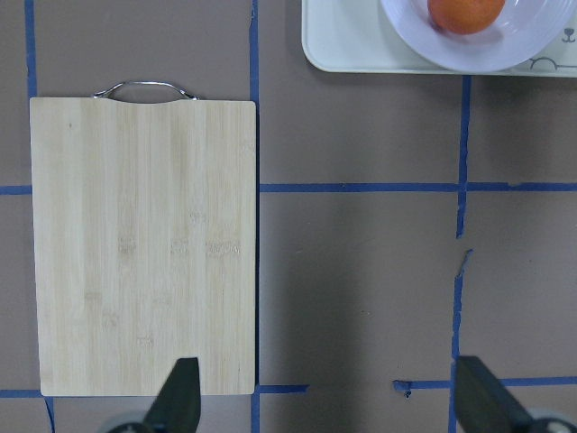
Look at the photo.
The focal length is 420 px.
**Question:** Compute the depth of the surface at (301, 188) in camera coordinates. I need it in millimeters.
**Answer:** 472 mm

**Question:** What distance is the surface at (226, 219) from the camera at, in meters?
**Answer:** 0.456 m

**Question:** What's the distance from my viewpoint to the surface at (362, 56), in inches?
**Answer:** 18.1 in

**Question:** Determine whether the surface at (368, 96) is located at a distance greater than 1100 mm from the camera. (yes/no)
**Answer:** No

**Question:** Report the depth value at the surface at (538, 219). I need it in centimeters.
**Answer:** 48.6 cm

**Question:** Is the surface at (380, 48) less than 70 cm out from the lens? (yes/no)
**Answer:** Yes

